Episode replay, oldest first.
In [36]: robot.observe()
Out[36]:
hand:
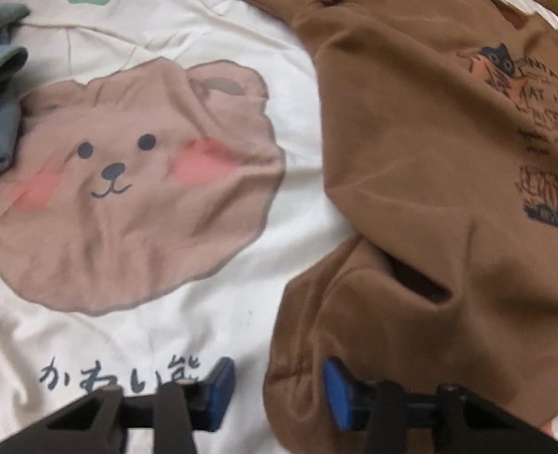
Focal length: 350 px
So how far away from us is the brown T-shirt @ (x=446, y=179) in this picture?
about 0.206 meters
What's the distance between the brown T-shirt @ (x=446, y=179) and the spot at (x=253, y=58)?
about 0.160 meters
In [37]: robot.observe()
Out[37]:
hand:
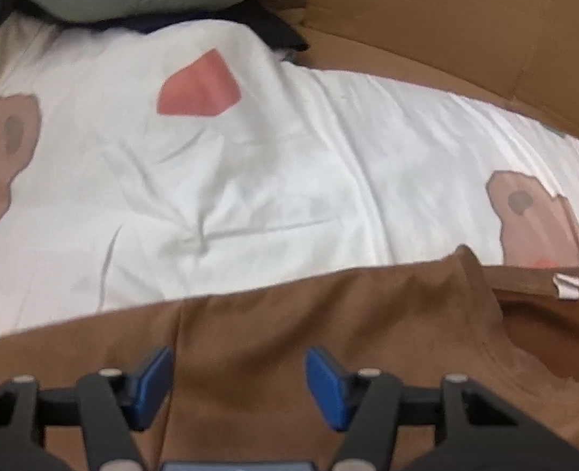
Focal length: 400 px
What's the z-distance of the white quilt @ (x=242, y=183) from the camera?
about 0.277 meters
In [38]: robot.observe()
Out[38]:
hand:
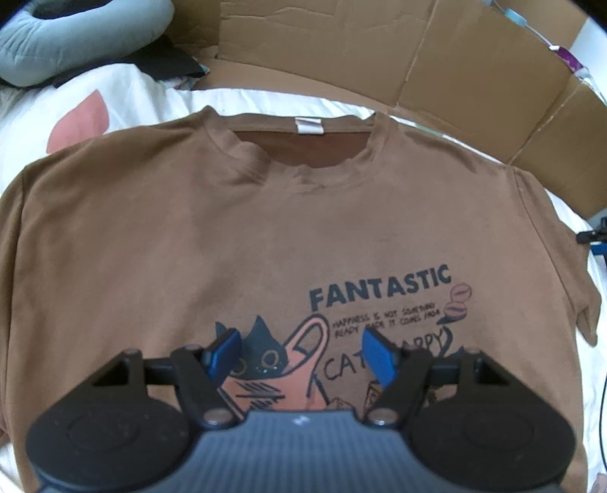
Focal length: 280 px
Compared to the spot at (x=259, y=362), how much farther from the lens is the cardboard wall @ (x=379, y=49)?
about 0.131 meters
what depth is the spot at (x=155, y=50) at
about 0.264 meters
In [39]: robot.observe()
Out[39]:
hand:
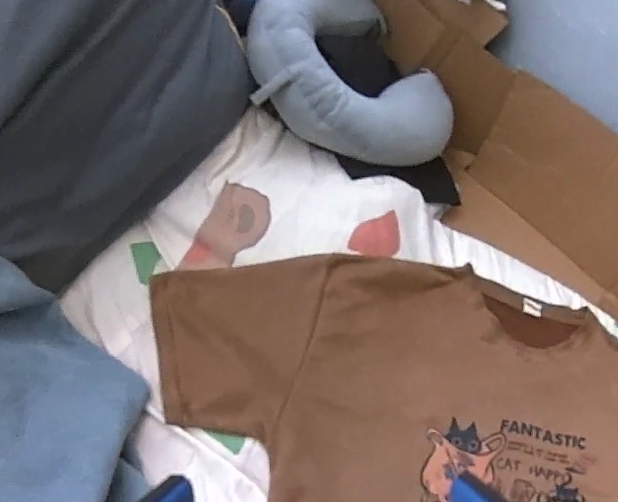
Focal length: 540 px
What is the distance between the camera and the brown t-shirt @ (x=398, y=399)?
about 0.541 meters
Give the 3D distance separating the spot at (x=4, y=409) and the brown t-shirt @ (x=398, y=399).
about 0.383 meters
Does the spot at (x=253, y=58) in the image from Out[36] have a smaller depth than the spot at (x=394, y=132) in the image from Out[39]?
yes
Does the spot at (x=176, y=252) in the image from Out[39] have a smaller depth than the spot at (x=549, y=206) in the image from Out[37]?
no
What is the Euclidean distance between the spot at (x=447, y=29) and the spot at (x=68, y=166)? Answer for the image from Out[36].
about 0.336 meters
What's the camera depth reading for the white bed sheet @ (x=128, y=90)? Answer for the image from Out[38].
about 0.206 meters
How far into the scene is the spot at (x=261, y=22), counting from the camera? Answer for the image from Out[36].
about 0.262 meters
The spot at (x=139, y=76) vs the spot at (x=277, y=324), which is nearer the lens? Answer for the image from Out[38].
the spot at (x=277, y=324)
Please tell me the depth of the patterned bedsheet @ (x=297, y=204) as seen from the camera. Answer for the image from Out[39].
about 0.625 meters
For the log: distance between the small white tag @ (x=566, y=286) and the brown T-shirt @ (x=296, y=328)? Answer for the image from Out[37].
about 0.218 meters
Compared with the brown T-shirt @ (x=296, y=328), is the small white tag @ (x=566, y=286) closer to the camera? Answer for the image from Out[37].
no
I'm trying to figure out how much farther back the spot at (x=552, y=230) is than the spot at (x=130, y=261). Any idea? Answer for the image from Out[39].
about 0.181 meters
